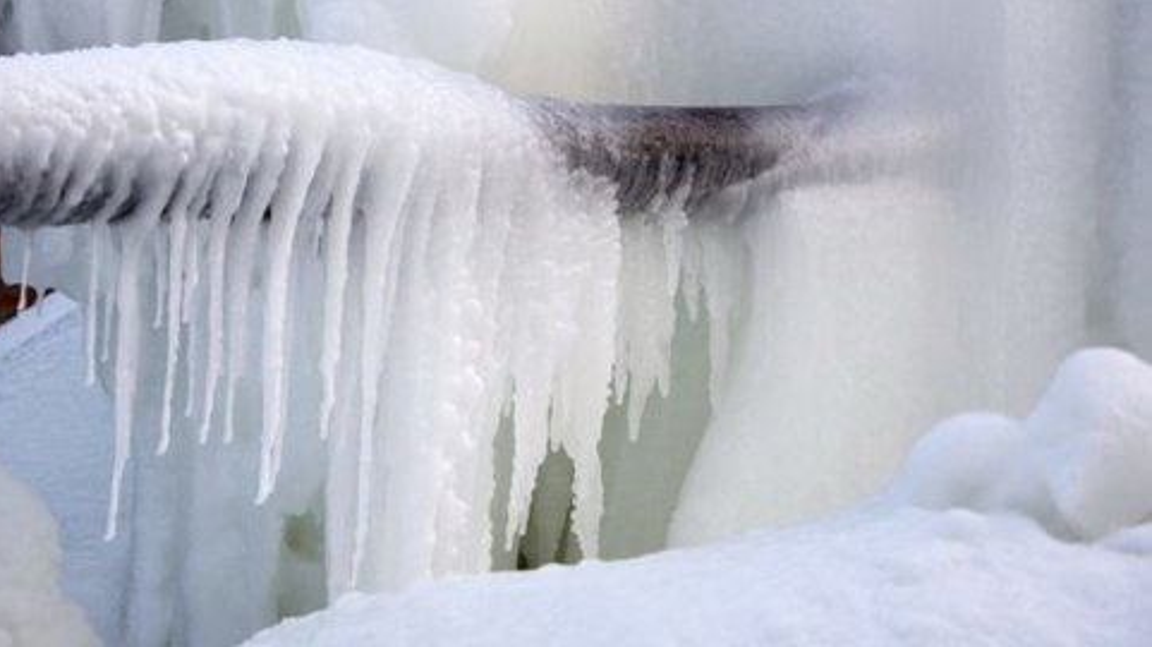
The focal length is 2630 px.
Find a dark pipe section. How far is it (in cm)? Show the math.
Location: (674, 144)
Opposite edges: (547, 137), (813, 132)
Apparent size = √((813 - 547)² + (137 - 132)²) = 266 px
Physical size ≈ 33.2 cm
Depth = focal length · physical size / apparent size = 2630 · 33.2 / 266 = 328.3 cm
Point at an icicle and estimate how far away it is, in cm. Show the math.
Location: (377, 312)
Opposite edges: (353, 576), (401, 144)
Apparent size = √((401 - 353)² + (576 - 144)²) = 435 px
Physical size ≈ 49.1 cm
Depth = focal length · physical size / apparent size = 2630 · 49.1 / 435 = 296.9 cm
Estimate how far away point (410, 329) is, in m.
3.066
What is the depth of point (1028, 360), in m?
3.892
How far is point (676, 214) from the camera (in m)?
3.378
